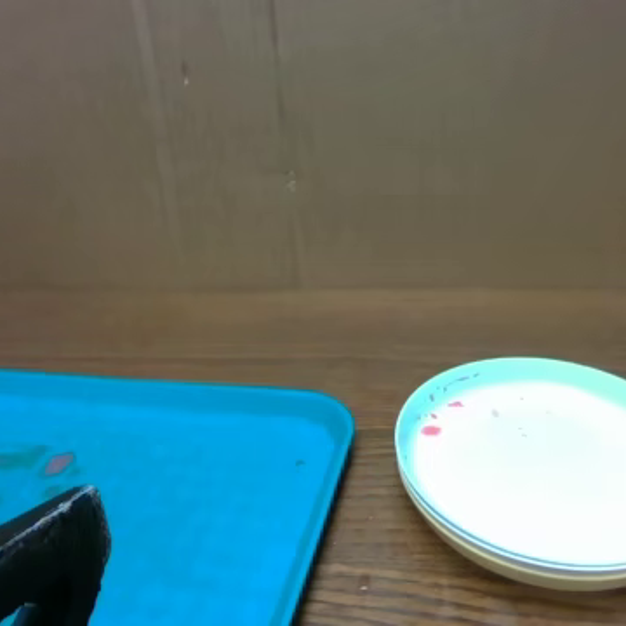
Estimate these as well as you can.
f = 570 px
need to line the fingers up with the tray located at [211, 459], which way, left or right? left
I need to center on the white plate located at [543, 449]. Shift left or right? right
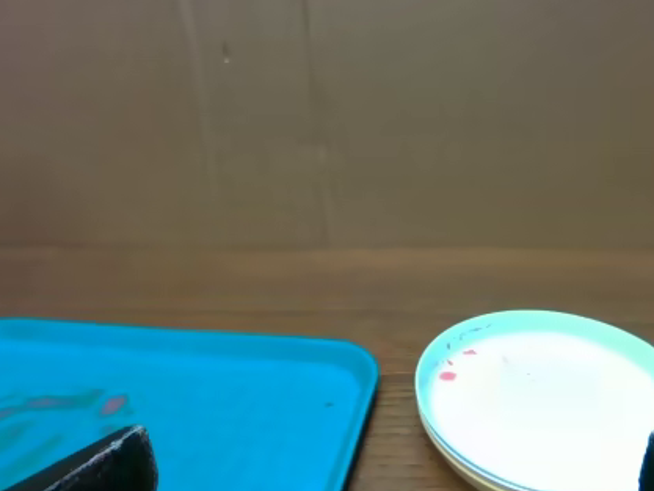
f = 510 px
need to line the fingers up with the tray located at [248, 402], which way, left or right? left
